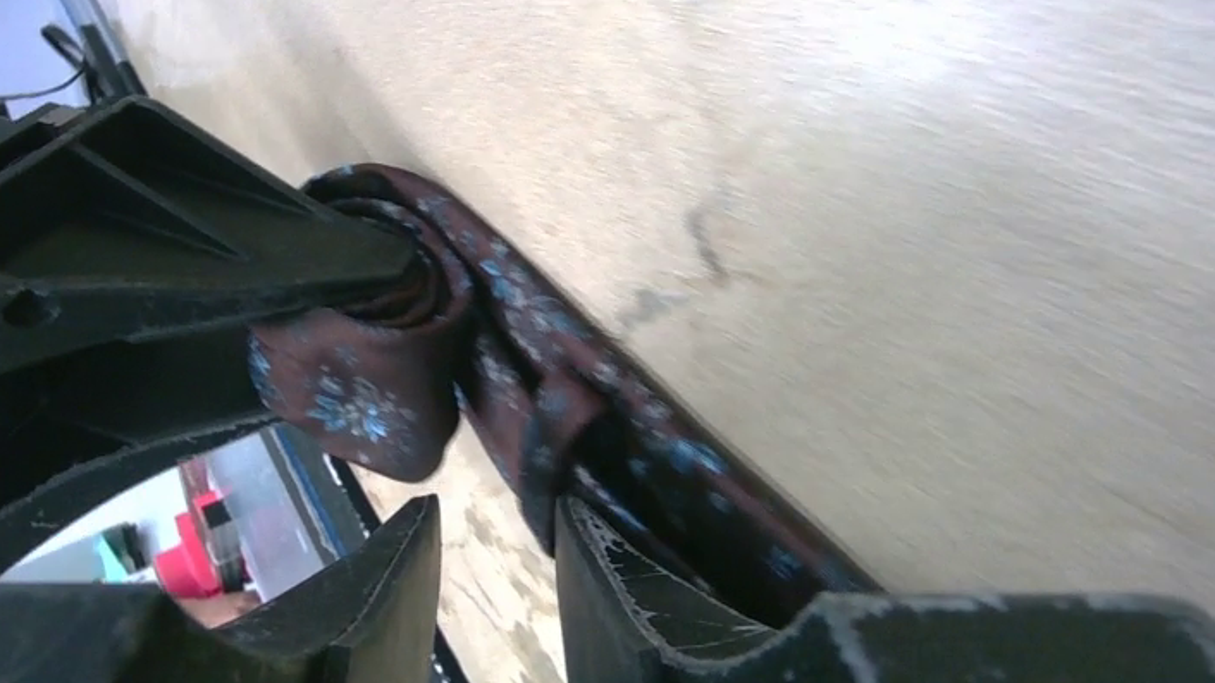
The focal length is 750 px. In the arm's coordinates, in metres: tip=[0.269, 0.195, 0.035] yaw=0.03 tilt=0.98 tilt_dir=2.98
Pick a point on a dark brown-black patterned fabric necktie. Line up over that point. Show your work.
Dark brown-black patterned fabric necktie: pixel (472, 343)
Going straight down, the gripper lands at: (573, 467)
Gap right in the image ≈ -0.036 m
Gap up in the image ≈ 0.012 m
Image right, in the arm's axes = (cos(yaw), sin(yaw)) = (cos(0.03), sin(0.03)) = (1.000, 0.030)
Image up, in the arm's axes = (-sin(yaw), cos(yaw)) = (-0.030, 1.000)
Move = gap right * image right + gap up * image up = -0.036 * (1.000, 0.030) + 0.012 * (-0.030, 1.000) = (-0.036, 0.011) m
Goal = tip + move = (0.269, 0.195) + (-0.036, 0.011) = (0.233, 0.206) m
Length of the move = sqrt((-0.036)^2 + 0.011^2) = 0.038 m
Already lined up (within 0.02 m)? 0.038 >= 0.02, so no
